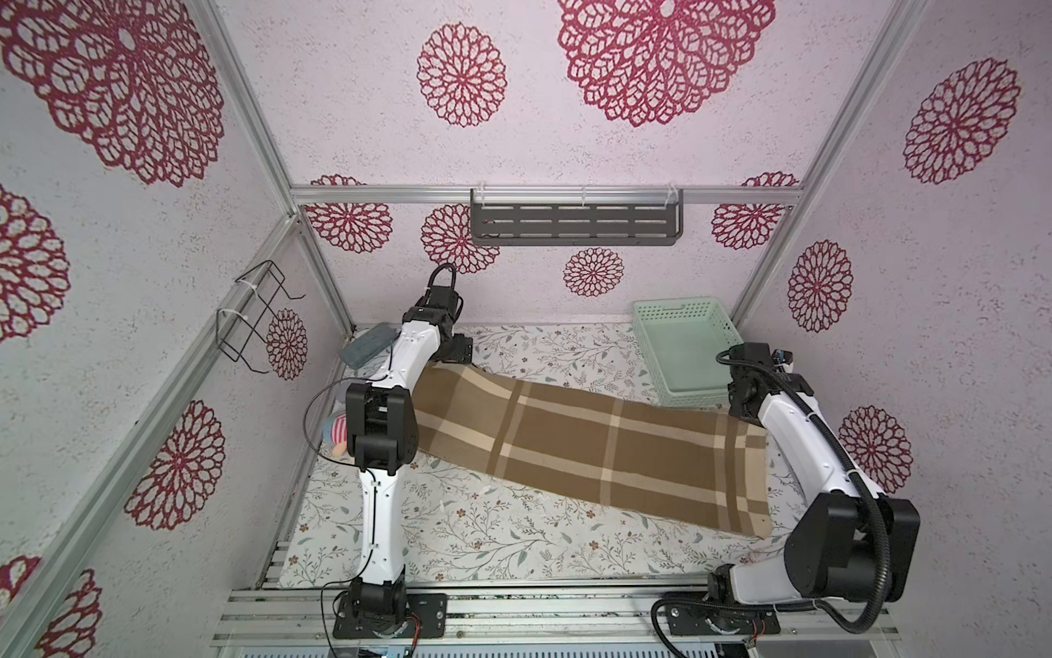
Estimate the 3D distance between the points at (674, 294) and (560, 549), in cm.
78.5
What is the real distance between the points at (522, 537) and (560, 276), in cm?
69.2
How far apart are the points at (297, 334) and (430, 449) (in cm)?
44.9
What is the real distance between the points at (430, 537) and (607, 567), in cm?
36.6
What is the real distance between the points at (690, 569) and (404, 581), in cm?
55.0
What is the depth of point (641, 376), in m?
1.126
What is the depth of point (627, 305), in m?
1.230
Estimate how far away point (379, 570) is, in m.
0.644
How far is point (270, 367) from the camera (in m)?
0.915
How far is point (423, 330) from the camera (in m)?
0.726
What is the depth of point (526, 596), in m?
0.788
